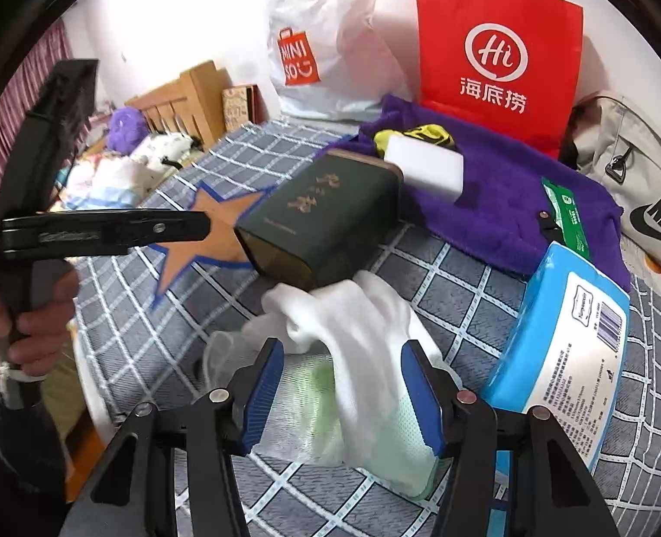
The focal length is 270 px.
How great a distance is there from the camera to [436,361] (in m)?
0.135

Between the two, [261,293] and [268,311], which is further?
[261,293]

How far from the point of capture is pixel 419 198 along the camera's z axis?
215mm

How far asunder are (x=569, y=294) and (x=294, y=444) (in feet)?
0.626

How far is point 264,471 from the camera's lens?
133 mm

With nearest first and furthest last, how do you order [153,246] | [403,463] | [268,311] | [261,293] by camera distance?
[403,463], [268,311], [261,293], [153,246]

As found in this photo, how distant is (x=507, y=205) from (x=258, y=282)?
0.265 m

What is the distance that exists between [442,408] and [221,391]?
70 millimetres

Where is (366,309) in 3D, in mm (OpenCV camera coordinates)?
(19, 22, 144)

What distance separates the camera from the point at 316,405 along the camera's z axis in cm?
13.2

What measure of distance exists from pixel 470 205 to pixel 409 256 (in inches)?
3.74

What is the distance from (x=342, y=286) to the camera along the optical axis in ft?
0.495

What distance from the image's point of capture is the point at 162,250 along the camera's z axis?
27.3 centimetres

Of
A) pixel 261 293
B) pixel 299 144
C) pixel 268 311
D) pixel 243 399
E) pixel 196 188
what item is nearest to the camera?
pixel 243 399

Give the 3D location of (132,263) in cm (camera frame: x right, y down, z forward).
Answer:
(-24.7, -0.8, 26.6)

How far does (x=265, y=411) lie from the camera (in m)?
0.082

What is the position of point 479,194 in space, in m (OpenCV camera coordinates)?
(0.161, -0.082, 0.250)

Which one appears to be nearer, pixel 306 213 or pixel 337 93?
pixel 306 213

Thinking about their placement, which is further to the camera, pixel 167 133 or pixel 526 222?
pixel 167 133

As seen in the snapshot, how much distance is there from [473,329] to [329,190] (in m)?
0.148

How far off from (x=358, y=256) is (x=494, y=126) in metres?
0.294

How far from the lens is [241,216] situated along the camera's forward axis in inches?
11.12

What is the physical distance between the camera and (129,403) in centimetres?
16.2
